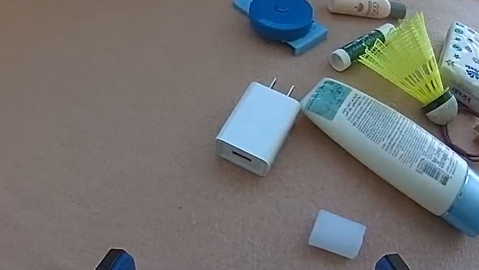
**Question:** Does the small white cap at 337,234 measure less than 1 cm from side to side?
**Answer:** No

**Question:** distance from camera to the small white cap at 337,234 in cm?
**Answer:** 19.1 cm

